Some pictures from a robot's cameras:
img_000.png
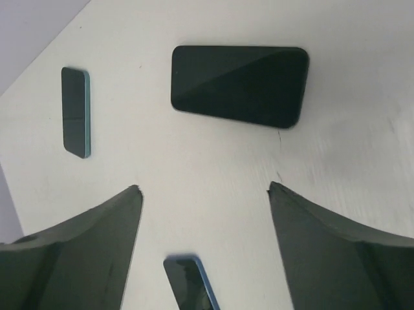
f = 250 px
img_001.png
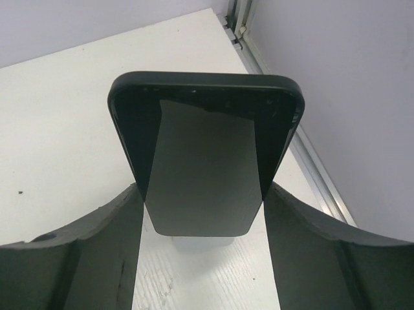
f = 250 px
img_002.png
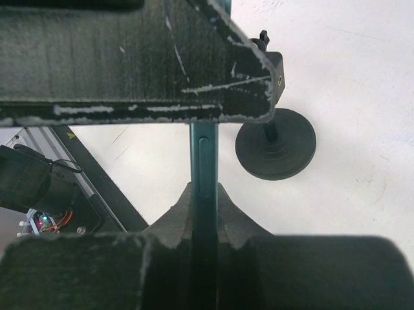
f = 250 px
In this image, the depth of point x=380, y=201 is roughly 28.8 cm.
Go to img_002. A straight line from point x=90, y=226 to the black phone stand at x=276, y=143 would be 31.9 cm long.
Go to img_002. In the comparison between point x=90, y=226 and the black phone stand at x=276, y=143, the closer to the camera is the black phone stand at x=276, y=143.
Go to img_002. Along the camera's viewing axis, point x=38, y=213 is 47.6 cm out.
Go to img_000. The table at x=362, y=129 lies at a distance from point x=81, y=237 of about 21.0 cm.
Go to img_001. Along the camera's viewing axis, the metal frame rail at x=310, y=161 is 35.6 cm out.
